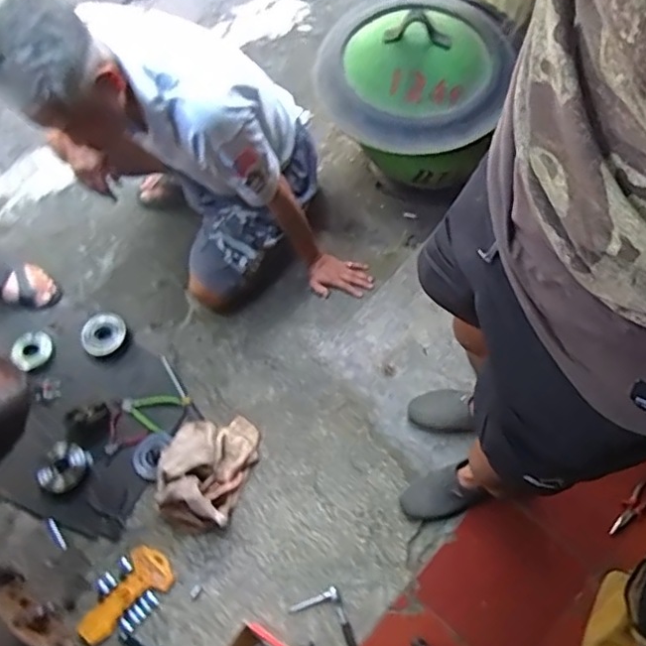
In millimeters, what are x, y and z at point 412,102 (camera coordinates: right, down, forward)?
(208, -483, 1358)

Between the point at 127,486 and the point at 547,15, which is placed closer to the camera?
the point at 547,15

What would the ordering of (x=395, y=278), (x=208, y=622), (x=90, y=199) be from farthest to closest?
(x=90, y=199), (x=395, y=278), (x=208, y=622)

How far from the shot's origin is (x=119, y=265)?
5.879 ft

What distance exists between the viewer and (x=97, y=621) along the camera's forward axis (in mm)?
1293

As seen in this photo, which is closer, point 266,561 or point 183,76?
point 266,561

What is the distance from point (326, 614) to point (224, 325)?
794 millimetres

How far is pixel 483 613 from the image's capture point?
1.19m

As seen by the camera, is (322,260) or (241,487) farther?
(322,260)

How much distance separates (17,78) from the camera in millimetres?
987

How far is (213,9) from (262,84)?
0.901 feet

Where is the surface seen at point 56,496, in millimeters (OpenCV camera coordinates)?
(-613, 414, 1436)

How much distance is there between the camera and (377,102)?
1.37 meters

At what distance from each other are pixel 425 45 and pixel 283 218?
1.775ft

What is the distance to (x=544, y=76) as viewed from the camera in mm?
334

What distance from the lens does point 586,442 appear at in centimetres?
54.7

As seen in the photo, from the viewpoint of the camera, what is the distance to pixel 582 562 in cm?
122.1

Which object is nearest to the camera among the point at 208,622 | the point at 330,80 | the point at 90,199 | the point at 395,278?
the point at 208,622

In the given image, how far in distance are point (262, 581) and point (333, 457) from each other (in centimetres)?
32.0

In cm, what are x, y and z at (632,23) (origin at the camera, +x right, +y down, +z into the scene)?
(12.3, -11.8, 23.2)

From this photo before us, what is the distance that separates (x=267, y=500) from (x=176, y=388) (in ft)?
1.27

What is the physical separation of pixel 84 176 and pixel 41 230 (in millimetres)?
573

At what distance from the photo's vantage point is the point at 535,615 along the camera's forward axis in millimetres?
1180
